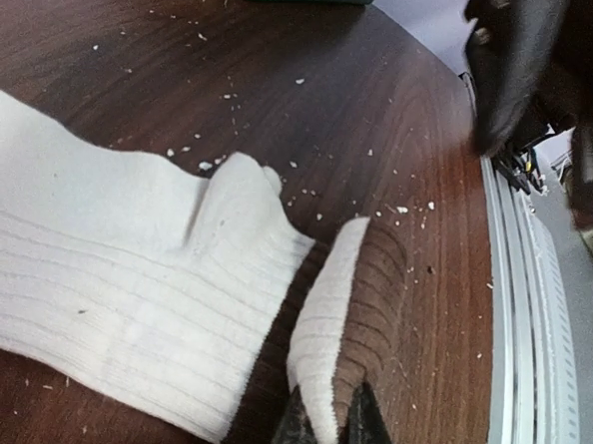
Operator: how much do we shift the wrist sideways to center the fingers on the cream-and-brown banded fabric sock at [344, 331]
No need to be exact.
Robot: Right: 3 mm.
Operator: If I want the jaws centered on the cream-and-brown banded fabric sock at [344, 331] vertically in the wrist view, how far up or down do I go? No need to be exact.
Robot: Up: 25 mm.
